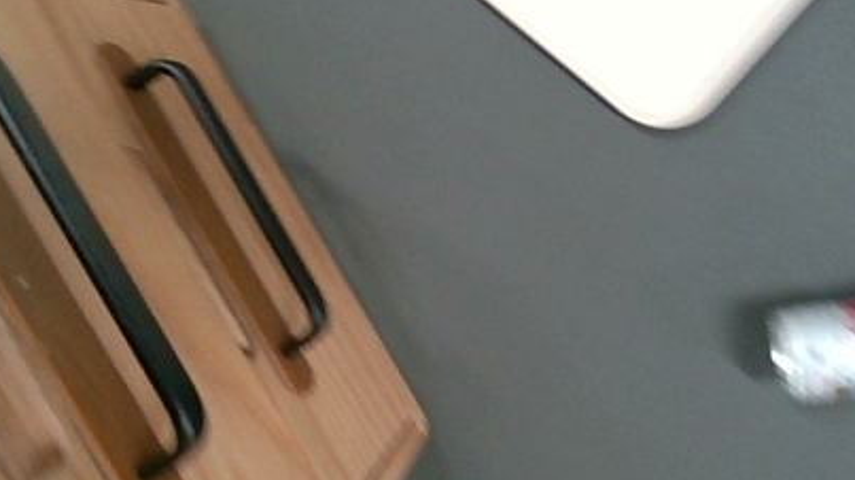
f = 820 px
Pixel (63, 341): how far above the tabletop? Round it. Roughly 28 centimeters.
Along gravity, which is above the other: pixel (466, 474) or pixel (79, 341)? Pixel (79, 341).
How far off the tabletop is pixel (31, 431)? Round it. Roughly 31 centimeters.
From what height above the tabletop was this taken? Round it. Roughly 52 centimeters.
